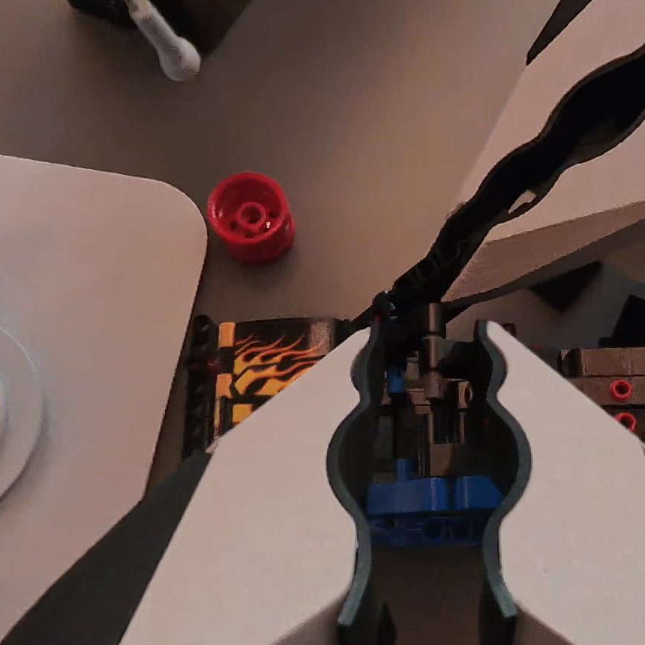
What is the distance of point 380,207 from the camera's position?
0.27m

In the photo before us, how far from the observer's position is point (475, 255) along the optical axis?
0.17 meters

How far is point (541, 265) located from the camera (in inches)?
6.21

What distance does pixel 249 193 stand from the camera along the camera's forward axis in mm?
260

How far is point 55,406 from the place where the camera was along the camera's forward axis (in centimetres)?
25.0

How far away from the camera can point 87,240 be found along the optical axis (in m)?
0.27

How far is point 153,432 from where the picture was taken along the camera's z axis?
24.2 cm

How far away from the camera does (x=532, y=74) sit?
0.17 meters

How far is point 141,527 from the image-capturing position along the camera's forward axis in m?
0.08
